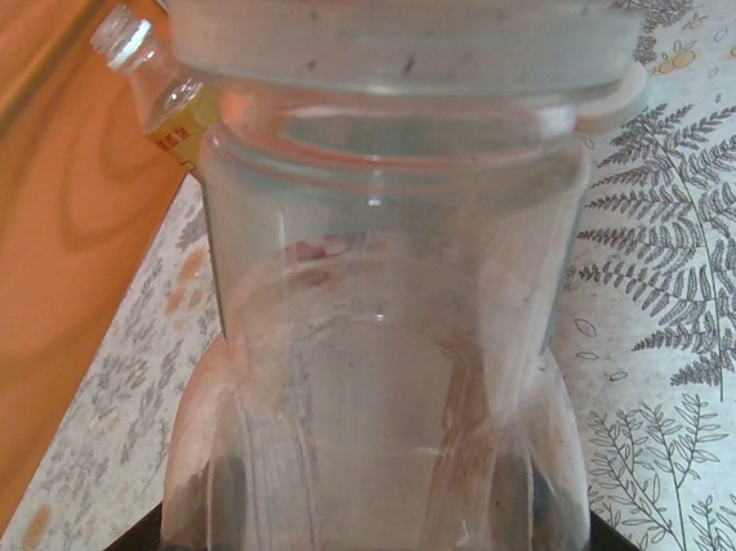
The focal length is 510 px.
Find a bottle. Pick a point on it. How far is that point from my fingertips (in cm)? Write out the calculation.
Where the fingertips would meet: at (369, 480), depth ≈ 9.6 cm
Bottle: at (174, 103), depth ≈ 26.0 cm
Forward = object depth - fingertip depth = 26.0 - 9.6 = 16.4 cm
Right of the fingertips ≈ -9.8 cm
Down from the fingertips ≈ -13.9 cm
Distance = √(forward² + right² + down²) = √(16.4² + (-9.8)² + (-13.9)²) = 23.6 cm
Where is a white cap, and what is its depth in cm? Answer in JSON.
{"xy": [605, 115], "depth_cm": 25.5}
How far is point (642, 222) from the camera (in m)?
0.221
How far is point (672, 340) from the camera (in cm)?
19.0
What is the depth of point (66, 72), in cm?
58.2
